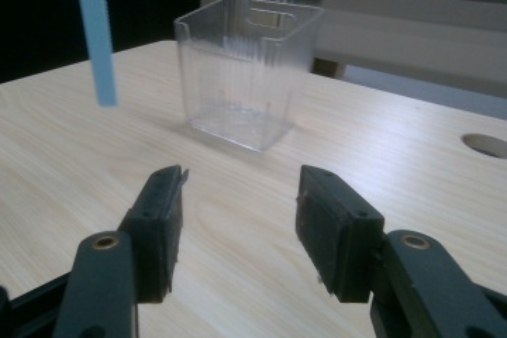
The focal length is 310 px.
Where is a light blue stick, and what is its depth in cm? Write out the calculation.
Location: (99, 47)
Endpoints: (90, 53), (112, 50)
Size in the image = sqrt((112 - 90)^2 + (53 - 50)^2) = 22 px
Real size: about 1.2 cm
Distance = focal length * real size / size in the image = 310 * 1.2 / 22 = 16.9 cm
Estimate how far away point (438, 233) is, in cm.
21.8
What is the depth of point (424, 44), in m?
1.415
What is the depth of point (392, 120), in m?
0.357
